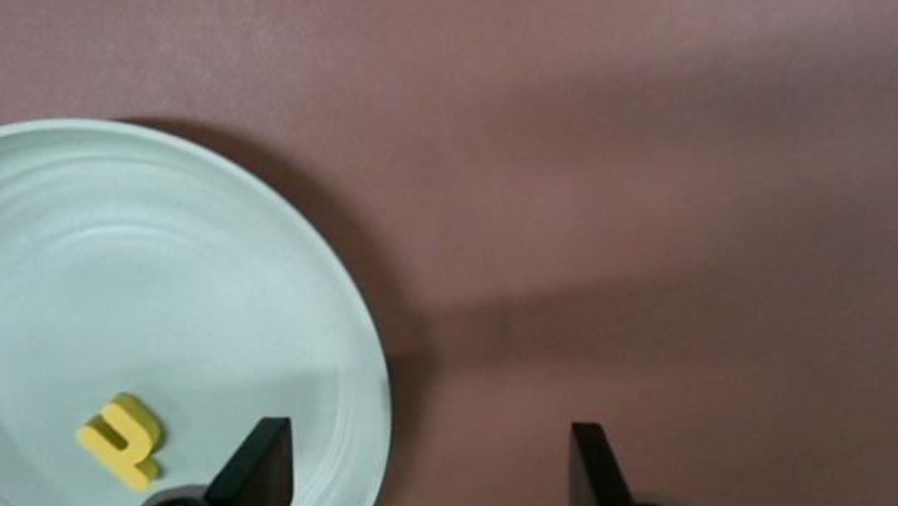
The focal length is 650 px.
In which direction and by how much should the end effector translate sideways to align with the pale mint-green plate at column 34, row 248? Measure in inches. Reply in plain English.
The side offset from the fingertips to the pale mint-green plate at column 34, row 248 works out to 5.9 inches to the left.
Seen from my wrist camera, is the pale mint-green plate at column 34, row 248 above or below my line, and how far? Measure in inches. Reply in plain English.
Seen from the wrist camera, the pale mint-green plate at column 34, row 248 sits off the gripper axis vertically, at 1.8 inches up.
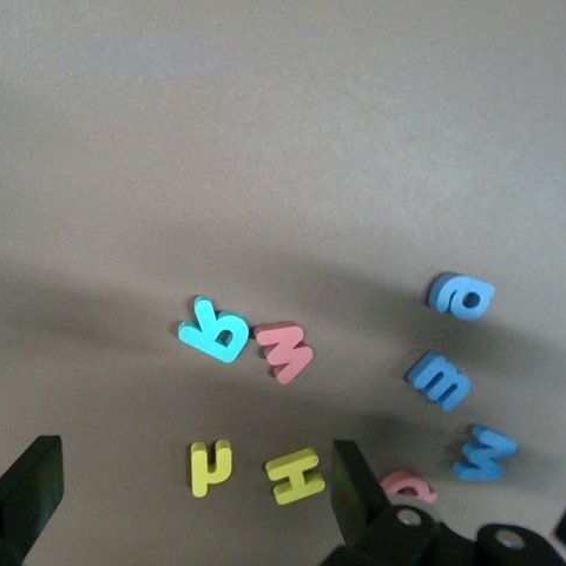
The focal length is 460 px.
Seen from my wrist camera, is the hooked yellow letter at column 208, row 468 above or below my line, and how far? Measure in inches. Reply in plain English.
Seen from the wrist camera, the hooked yellow letter at column 208, row 468 sits off the gripper axis vertically, at 2.1 inches down.
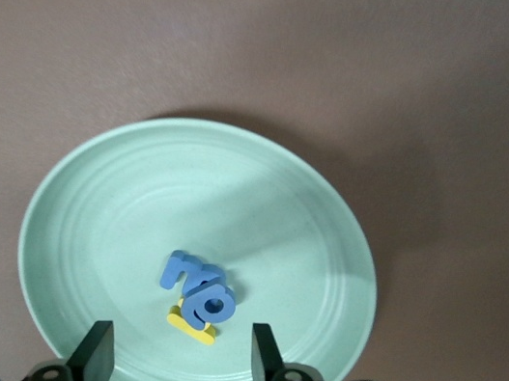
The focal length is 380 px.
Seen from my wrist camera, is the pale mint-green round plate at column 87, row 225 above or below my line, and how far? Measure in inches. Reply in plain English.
Seen from the wrist camera, the pale mint-green round plate at column 87, row 225 sits off the gripper axis vertically, at 1.9 inches up.
